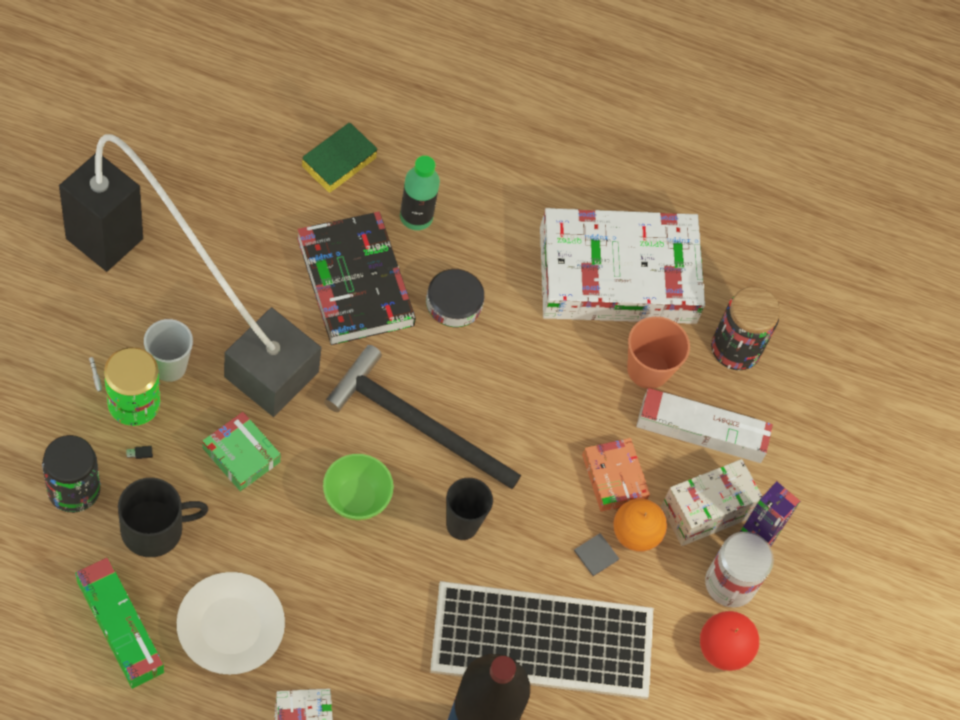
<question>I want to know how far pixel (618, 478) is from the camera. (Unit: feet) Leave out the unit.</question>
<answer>9.7</answer>
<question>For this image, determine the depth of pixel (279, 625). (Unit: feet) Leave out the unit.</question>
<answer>9.2</answer>
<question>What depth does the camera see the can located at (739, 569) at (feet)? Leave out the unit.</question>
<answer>9.2</answer>
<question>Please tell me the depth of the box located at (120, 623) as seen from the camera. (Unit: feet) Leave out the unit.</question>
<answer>9.0</answer>
